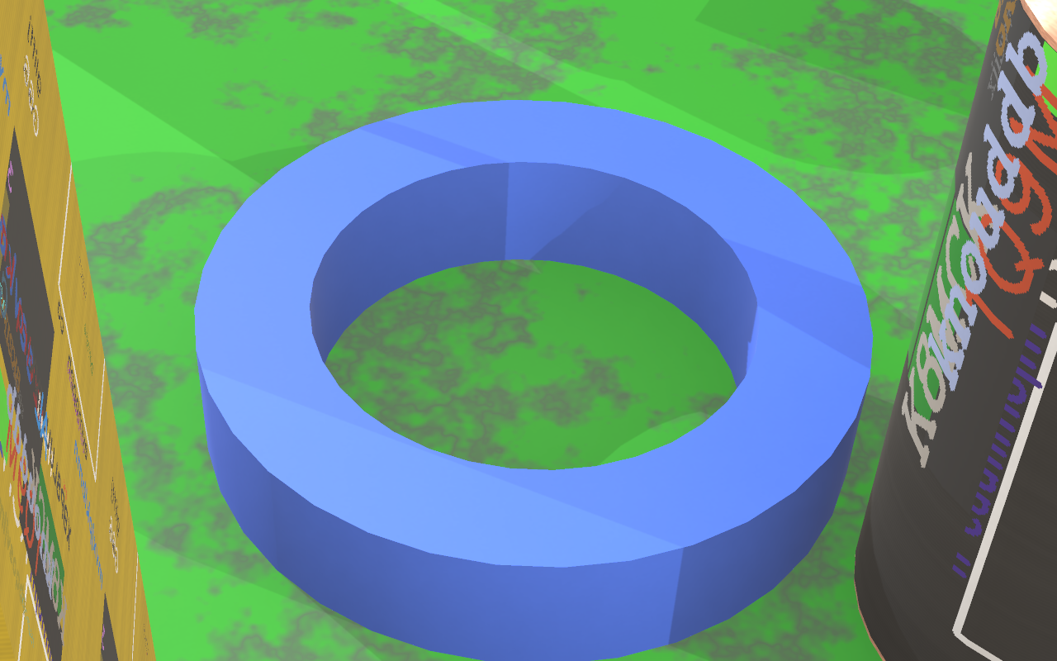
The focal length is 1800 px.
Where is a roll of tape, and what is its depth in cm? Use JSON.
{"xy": [519, 530], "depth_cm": 26.9}
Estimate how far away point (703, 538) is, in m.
0.27
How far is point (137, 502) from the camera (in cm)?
30.1
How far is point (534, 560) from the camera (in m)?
0.27
